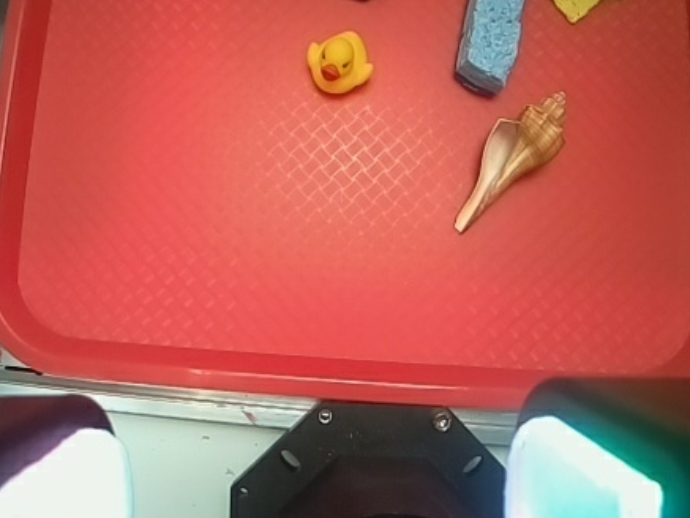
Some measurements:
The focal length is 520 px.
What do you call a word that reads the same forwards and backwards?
It's called a palindrome.
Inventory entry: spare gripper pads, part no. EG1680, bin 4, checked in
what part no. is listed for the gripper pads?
EG1680
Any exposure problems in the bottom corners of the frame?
Yes, both bottom corners have bright areas blown out to nearly white.
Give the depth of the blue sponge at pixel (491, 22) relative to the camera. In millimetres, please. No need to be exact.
276
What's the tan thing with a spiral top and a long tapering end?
A seashell
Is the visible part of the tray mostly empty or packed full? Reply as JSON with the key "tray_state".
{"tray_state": "mostly empty"}
